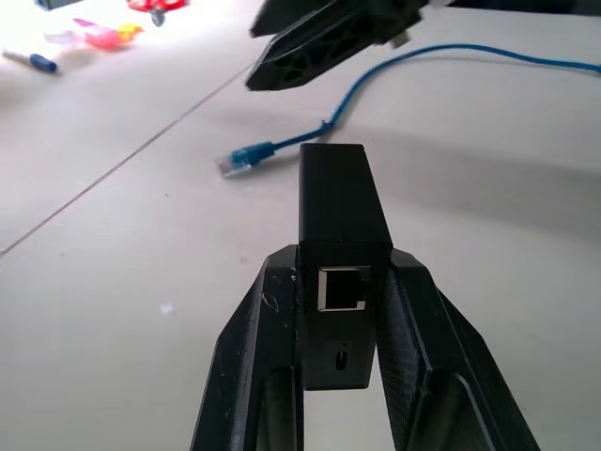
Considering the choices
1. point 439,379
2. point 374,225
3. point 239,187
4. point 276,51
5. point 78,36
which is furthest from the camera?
point 78,36

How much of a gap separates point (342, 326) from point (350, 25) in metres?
0.119

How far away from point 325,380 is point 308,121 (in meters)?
0.242

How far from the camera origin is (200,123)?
0.313 metres

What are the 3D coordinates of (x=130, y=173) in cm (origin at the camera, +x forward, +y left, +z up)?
(26.6, 12.2, 3.9)

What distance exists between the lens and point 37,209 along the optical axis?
240 mm

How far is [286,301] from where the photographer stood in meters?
0.070

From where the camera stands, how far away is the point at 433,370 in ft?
0.194

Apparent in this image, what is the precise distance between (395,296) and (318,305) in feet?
0.065

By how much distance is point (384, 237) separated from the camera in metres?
0.081

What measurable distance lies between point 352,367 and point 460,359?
40 mm

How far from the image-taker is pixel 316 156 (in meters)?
0.110

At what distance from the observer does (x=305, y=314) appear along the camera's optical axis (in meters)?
0.089

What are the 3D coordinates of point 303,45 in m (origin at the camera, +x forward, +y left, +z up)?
(0.150, -0.001, 0.074)

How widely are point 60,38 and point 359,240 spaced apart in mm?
569

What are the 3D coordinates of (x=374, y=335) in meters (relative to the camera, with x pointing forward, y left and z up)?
(0.090, -0.018, -0.027)

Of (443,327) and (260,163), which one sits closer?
(443,327)

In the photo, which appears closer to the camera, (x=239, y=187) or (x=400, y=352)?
(x=400, y=352)

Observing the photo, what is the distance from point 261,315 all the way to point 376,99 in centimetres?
29.4

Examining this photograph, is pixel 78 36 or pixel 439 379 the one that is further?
pixel 78 36

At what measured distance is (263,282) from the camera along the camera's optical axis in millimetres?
76

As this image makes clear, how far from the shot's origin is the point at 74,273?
0.202 m

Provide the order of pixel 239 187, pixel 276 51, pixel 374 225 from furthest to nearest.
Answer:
pixel 239 187, pixel 276 51, pixel 374 225
